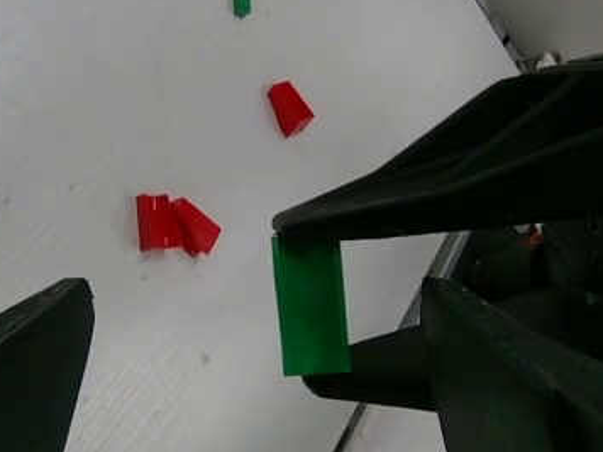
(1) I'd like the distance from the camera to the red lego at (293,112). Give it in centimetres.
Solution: The camera is 44.2 centimetres from the red lego at (293,112).
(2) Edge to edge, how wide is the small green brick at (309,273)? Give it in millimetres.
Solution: Around 15 millimetres, I'd say.
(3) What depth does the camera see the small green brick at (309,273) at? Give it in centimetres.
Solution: Estimated at 15.3 centimetres.
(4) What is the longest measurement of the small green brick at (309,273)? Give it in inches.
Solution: That's around 1.2 inches.
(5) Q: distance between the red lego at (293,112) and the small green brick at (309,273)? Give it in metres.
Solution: Somewhere around 0.302 metres.
